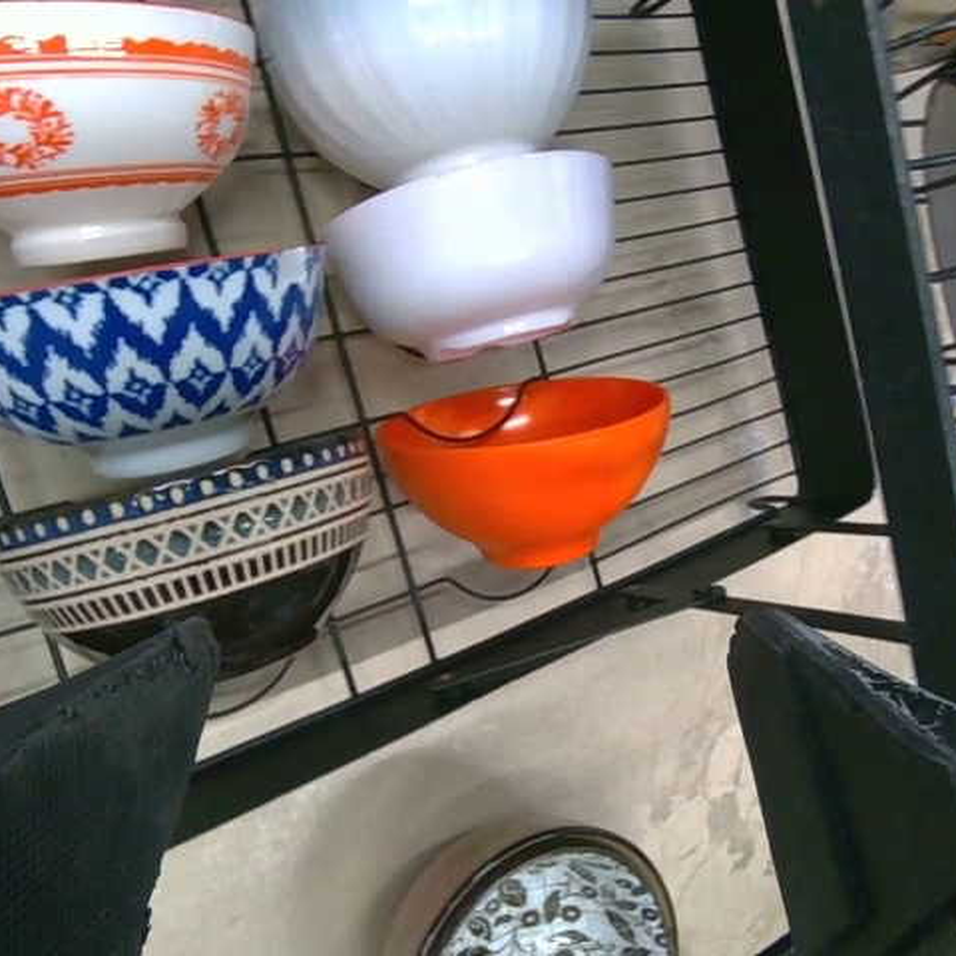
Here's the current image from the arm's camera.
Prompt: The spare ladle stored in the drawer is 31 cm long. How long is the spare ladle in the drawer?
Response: The spare ladle is 31 cm long.

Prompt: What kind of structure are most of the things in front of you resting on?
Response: A black wire rack

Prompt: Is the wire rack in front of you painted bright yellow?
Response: No, the wire rack is black.

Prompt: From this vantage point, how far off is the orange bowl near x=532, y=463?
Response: around 28.2cm

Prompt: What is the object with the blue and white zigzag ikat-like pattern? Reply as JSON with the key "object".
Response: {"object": "bowl"}

